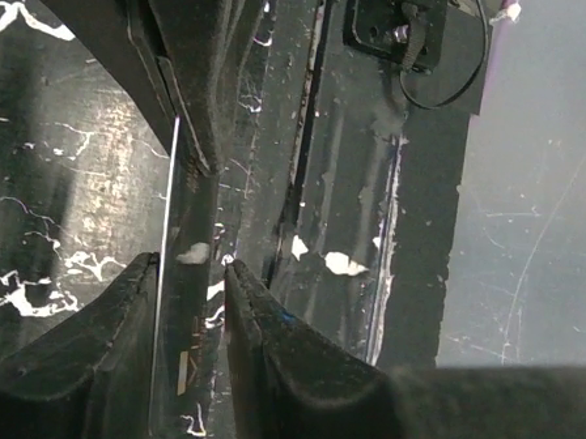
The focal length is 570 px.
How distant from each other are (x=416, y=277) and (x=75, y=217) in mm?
218

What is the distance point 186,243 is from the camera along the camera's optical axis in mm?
140

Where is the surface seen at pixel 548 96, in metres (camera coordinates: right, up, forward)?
(0.183, 0.091, 0.442)

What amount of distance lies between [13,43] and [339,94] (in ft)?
0.615

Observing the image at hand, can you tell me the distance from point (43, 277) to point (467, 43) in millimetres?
309

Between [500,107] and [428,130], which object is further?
[500,107]

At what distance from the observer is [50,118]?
0.254m

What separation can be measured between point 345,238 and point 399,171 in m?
0.057

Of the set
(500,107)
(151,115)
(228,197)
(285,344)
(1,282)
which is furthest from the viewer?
(500,107)

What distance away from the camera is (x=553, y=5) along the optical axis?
44.3 centimetres

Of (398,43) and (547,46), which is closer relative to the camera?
(398,43)

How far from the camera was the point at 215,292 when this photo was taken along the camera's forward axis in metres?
0.303

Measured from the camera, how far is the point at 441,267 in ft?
1.276

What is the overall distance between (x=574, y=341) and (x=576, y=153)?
141mm

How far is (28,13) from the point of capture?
24.6 cm

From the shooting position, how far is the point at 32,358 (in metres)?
0.076

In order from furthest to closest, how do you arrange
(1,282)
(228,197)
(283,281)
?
(283,281)
(228,197)
(1,282)

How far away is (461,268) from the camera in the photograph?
15.68 inches

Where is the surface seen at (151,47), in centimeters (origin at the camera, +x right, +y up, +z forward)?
(-2.8, 3.4, 10.8)

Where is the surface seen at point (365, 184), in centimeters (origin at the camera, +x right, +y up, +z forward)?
(4.3, 2.2, 35.8)

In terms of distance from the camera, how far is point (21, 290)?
9.82 inches

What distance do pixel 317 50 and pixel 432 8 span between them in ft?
0.286

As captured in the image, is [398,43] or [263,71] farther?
[398,43]
